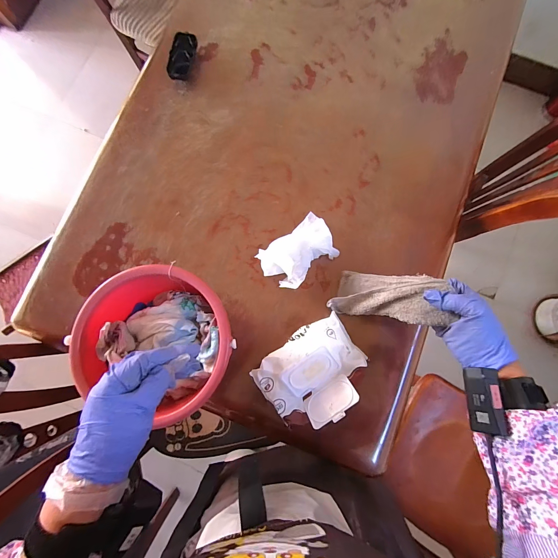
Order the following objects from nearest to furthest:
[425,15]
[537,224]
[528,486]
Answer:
[528,486] → [425,15] → [537,224]

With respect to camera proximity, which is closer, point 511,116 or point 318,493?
point 318,493

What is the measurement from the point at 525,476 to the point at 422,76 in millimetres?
733

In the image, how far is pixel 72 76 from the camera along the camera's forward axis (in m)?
1.622

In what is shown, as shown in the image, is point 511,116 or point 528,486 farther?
point 511,116

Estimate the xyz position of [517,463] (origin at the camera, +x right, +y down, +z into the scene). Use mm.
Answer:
(244, 189, 285)

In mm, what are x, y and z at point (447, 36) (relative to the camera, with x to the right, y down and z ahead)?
(383, -552, 634)

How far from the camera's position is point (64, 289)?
22.54 inches

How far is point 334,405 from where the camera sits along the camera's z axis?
1.452 ft

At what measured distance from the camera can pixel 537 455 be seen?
0.286 m

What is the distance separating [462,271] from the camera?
4.158 feet

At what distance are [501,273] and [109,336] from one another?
1520 mm

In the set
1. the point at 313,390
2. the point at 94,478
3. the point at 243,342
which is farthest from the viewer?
the point at 243,342

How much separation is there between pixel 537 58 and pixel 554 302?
1145 mm

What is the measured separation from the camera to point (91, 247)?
22.76 inches

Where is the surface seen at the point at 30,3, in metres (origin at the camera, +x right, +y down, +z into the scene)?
(-1.251, -1.386, 1.404)

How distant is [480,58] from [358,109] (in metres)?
0.298

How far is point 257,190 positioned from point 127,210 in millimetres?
276

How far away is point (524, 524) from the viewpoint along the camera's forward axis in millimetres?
273

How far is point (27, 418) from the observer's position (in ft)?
1.705

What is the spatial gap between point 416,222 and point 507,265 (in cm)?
102.2

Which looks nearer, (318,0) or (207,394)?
(207,394)

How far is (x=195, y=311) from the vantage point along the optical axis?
16.40 inches
